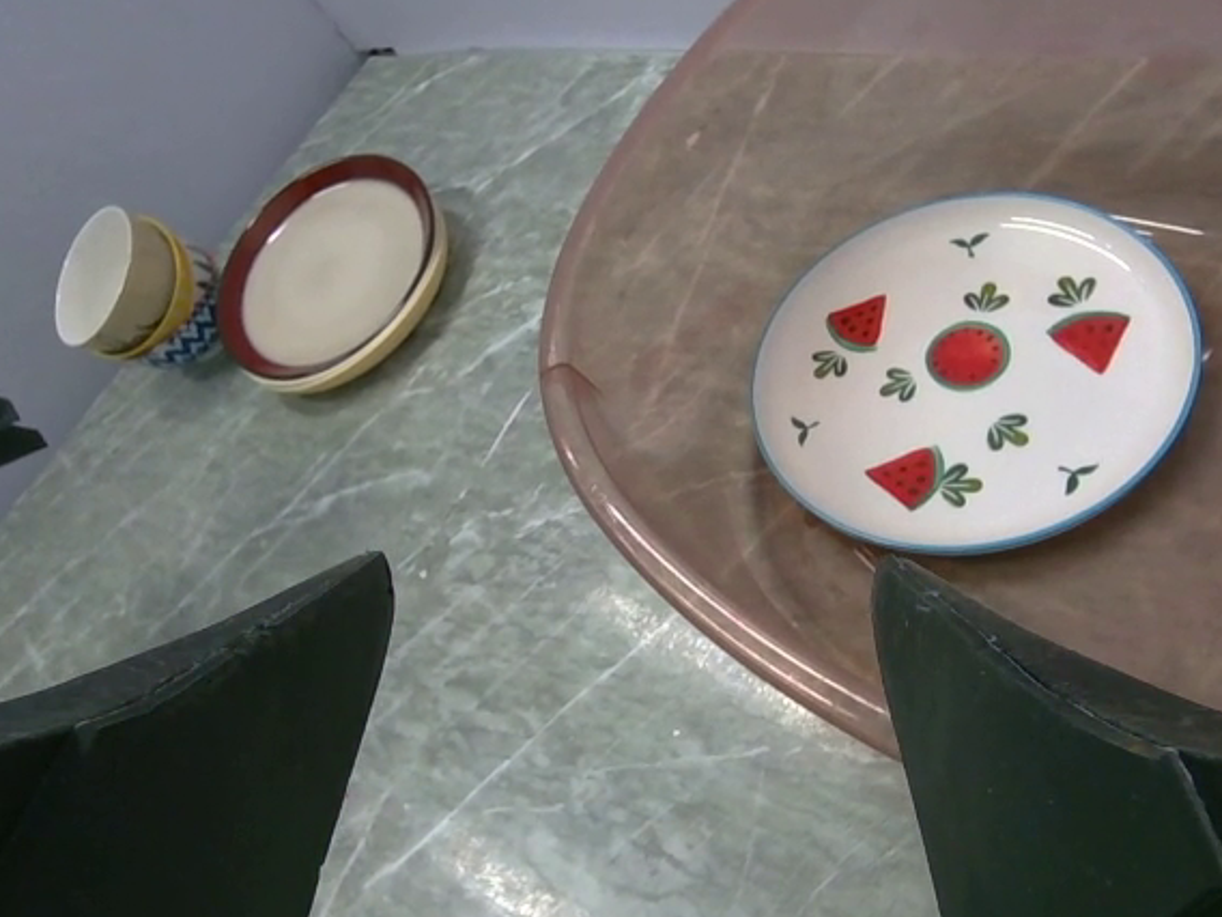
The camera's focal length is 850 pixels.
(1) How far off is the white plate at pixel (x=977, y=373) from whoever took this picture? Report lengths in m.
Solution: 0.41 meters
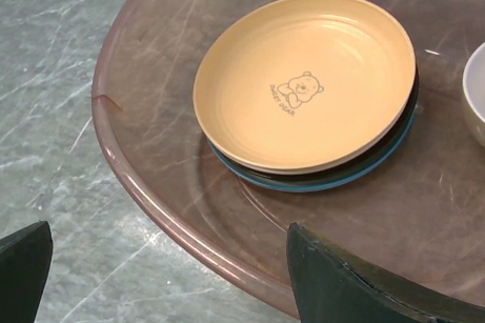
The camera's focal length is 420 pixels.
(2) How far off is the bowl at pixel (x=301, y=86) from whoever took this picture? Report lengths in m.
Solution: 0.40 meters
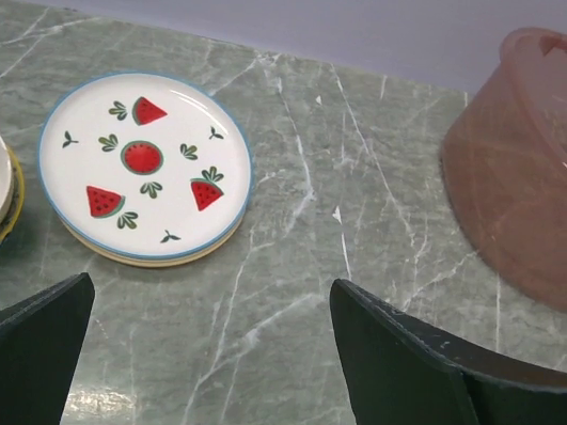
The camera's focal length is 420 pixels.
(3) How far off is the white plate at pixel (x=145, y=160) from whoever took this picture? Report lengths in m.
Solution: 0.42 meters
